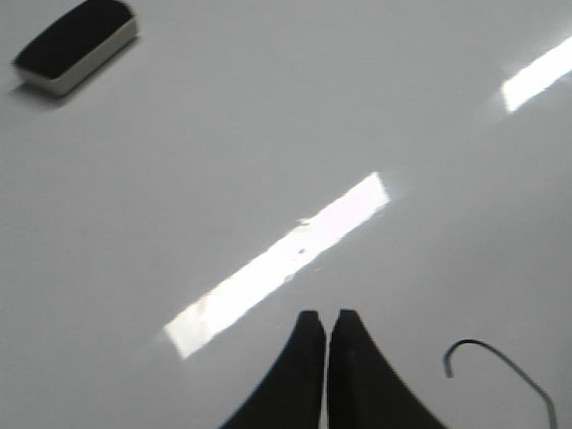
Input: will need to grip the eraser, how wide is it
Roughly is fine. Tell me briefly.
Output: I'd put it at 6 cm.
Input: Need the eraser's length. Roughly is fine. Tell me briefly.
Output: It's 12 cm long.
